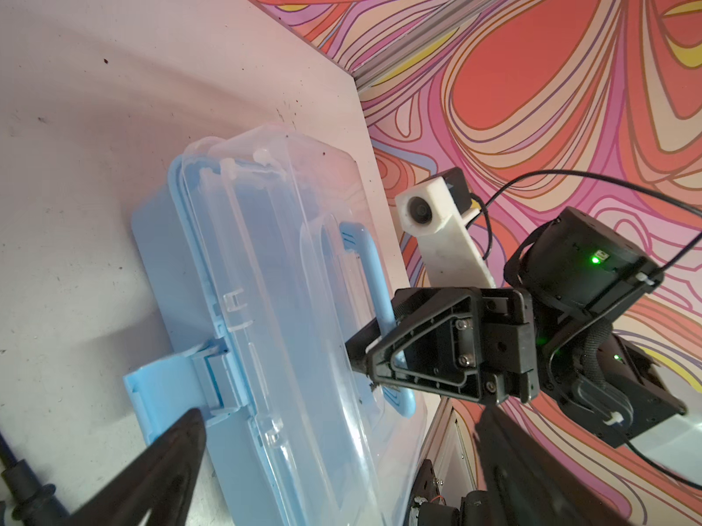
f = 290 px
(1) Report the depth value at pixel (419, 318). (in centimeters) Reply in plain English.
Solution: That's 18.1 centimetres.
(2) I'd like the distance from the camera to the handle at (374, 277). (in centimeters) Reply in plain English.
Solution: Roughly 17.4 centimetres.
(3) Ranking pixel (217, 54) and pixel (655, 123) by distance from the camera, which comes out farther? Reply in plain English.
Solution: Pixel (655, 123) lies farther out.
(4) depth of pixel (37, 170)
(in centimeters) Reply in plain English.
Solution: It's about 17.7 centimetres away.
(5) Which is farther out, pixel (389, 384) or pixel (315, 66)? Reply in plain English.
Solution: Pixel (315, 66), it's more distant.
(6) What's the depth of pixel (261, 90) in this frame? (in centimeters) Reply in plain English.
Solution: The camera is 38.3 centimetres from pixel (261, 90).
